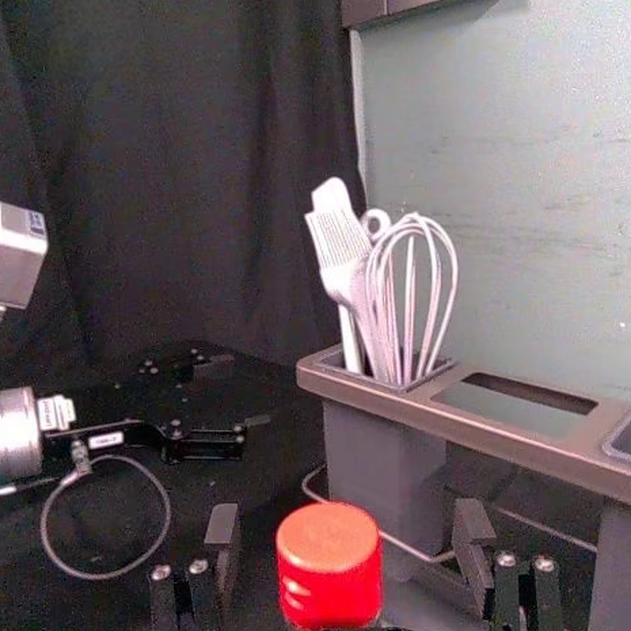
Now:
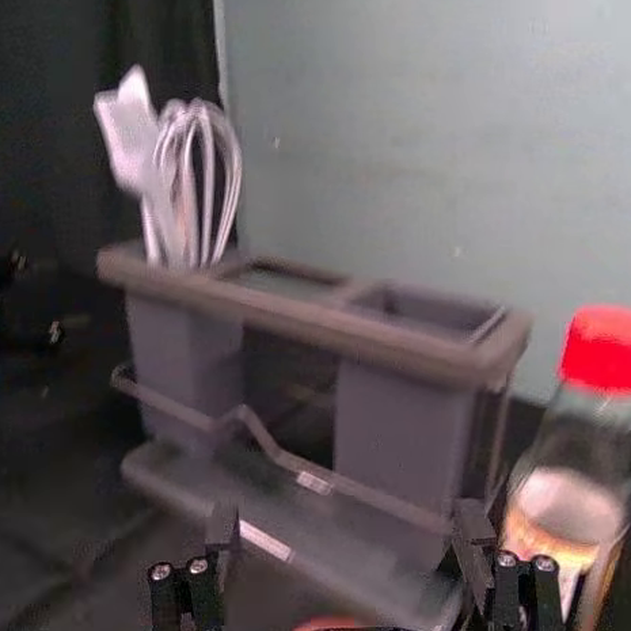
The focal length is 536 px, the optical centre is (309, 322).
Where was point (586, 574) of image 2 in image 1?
out of view
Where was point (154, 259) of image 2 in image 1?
[355, 369]
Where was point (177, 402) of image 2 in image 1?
[378, 521]
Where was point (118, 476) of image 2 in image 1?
hidden
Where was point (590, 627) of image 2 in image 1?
out of view
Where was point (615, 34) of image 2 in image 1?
out of view
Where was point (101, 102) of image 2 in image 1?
[308, 213]
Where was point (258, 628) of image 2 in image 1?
out of view
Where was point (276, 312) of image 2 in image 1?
[524, 444]
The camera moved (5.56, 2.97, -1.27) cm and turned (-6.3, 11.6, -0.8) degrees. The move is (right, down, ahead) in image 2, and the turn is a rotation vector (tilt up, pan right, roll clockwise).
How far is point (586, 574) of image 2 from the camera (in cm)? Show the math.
In image 1: out of view, so can't triangulate
Depth by eye ~ 21.7 cm
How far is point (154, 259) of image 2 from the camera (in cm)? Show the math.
In image 1: (355, 369)
Lens distortion: small
Without the rotation = (355, 369) rotated by (6.3, -11.6, 0.8) degrees = (246, 310)
Shift in x = 246 - 154 = 92 px
Pixels from centre = 246 - 309 = -63 px
Depth = (focal length * move right - pixels from centre * move ahead) / shift = (536 * 5.56 - (-63) * (-1.27)) / 92 = (2980.16 - 80.01) / 92 = 2900.15 / 92 = 31.5 cm
